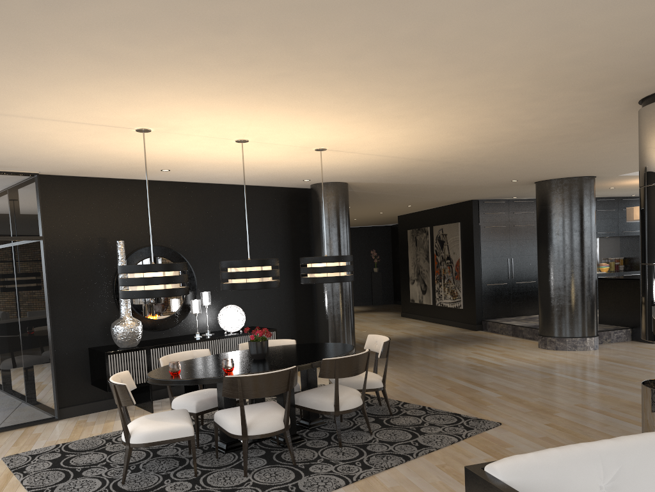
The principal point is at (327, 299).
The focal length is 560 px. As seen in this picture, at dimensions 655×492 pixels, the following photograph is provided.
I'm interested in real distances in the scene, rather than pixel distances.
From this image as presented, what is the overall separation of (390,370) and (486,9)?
6095 millimetres

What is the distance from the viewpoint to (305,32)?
107 inches

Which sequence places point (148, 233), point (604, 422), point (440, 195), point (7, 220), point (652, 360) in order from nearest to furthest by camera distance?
point (604, 422) → point (7, 220) → point (148, 233) → point (652, 360) → point (440, 195)

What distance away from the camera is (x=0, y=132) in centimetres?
432

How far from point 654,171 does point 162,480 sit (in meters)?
4.37

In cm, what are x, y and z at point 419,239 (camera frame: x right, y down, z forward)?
(228, -151, 1403)

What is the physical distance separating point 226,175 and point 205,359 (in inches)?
105

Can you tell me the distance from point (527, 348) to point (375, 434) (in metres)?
5.18

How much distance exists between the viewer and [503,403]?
6.09 metres

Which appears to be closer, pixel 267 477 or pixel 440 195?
pixel 267 477

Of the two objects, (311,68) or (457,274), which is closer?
(311,68)

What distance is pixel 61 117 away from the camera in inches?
157

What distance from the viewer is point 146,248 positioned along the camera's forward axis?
6.94 metres

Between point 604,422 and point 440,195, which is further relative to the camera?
point 440,195

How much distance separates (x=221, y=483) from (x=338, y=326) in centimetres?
413

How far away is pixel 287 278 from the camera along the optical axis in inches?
328

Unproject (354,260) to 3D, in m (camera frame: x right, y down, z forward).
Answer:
(0.92, -1.38, 19.59)

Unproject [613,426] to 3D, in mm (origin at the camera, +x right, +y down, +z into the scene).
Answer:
(2595, 1150, 5130)

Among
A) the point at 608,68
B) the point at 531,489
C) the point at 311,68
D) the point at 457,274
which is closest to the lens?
the point at 531,489

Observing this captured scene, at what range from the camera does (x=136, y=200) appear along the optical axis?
6.87 m

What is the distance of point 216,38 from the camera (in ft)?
9.01

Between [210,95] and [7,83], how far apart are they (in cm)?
116

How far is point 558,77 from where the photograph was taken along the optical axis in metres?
3.65
